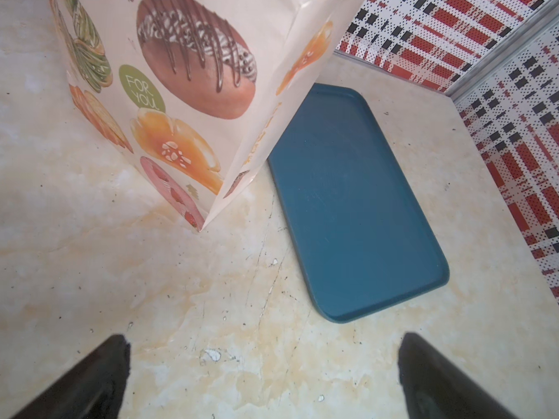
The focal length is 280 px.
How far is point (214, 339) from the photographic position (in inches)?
11.30

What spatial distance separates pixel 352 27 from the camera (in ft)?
2.150

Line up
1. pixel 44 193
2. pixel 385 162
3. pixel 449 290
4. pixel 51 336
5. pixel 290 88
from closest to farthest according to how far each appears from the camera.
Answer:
pixel 290 88, pixel 51 336, pixel 44 193, pixel 449 290, pixel 385 162

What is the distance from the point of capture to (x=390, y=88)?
2.203ft

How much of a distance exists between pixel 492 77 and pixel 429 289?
65.8cm

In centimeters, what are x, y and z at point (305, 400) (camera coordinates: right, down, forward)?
(2.6, 18.4, 30.4)

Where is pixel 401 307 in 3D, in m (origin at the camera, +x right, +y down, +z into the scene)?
(0.169, 0.126, 0.411)

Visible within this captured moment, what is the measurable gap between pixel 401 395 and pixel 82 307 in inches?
14.26

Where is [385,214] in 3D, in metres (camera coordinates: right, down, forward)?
(0.170, 0.006, 0.465)

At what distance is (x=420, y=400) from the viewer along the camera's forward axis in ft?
0.286

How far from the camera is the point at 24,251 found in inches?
9.57

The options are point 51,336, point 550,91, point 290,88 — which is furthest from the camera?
point 550,91

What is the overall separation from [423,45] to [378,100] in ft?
0.784

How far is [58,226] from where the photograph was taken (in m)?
0.262

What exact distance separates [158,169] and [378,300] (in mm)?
321

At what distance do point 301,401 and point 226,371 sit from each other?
8.6cm

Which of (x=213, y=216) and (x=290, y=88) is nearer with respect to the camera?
(x=290, y=88)

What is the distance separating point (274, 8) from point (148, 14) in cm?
7.4

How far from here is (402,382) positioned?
0.098 meters

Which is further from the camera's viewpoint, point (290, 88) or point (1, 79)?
point (1, 79)

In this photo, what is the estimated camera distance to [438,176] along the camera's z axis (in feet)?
1.958

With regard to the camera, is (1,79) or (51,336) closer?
(51,336)

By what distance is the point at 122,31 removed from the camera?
0.159m
